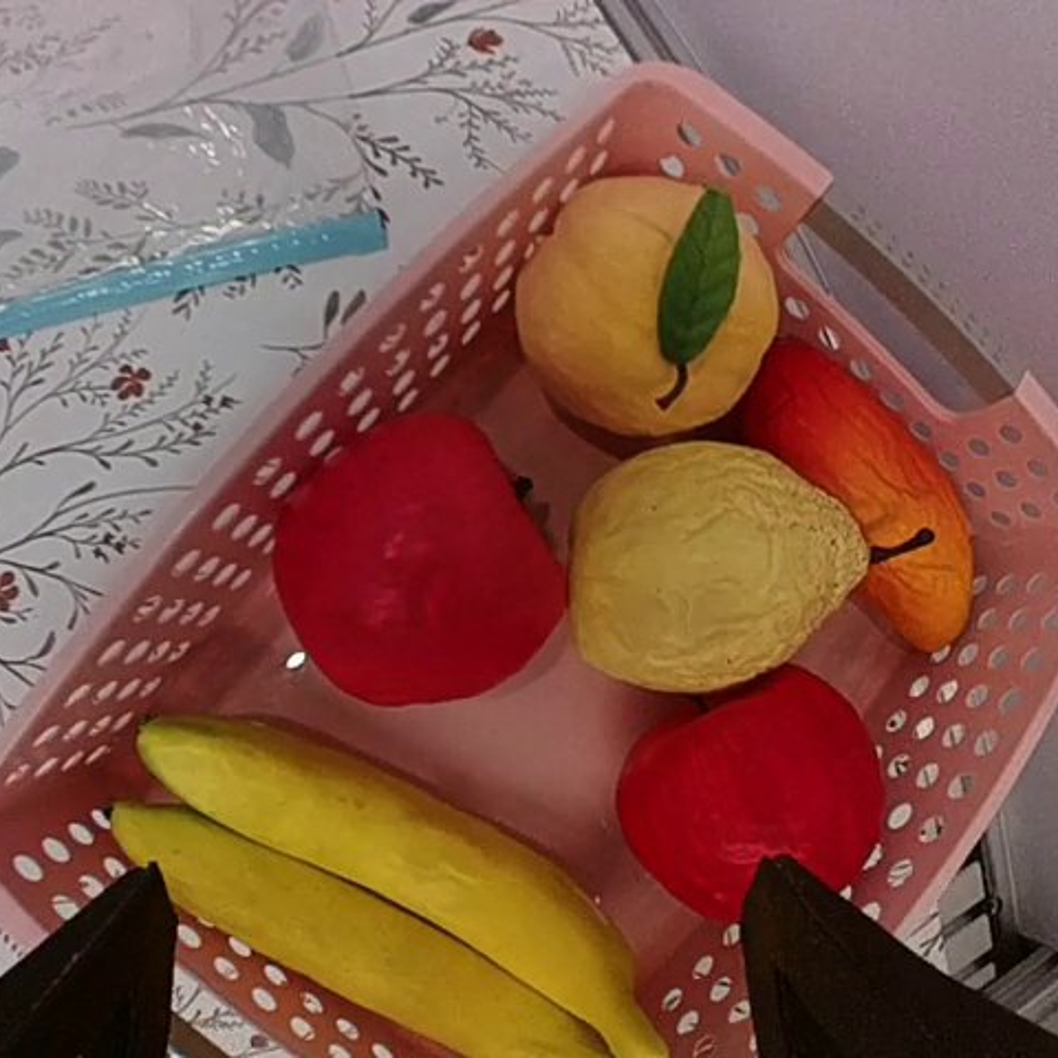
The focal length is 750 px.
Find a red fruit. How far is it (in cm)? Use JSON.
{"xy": [424, 589], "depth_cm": 17.3}
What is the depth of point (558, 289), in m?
0.191
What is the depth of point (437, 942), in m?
0.193
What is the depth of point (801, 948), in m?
0.074
